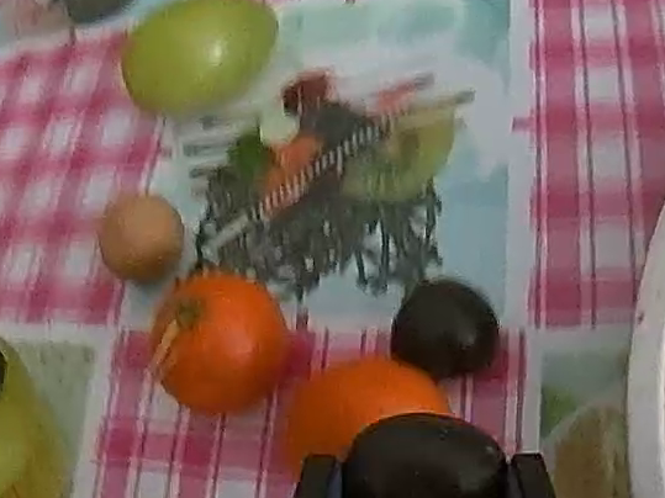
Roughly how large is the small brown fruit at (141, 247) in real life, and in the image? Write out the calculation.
True span ≈ 2.7 cm
Edge pixels: (141, 192), (141, 284)
Span in pixels = 284 - 192 = 92 px
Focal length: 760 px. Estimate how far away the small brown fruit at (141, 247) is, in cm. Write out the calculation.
Depth = focal length * true span / span in pixels = 760 * 2.7 / 92 = 22.3 cm
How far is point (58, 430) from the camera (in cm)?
21.4
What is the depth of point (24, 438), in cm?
15.3
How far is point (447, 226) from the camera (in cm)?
21.1
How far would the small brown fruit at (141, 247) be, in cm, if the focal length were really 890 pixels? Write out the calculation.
Depth = focal length * true span / span in pixels = 890 * 2.7 / 92 = 26.1 cm
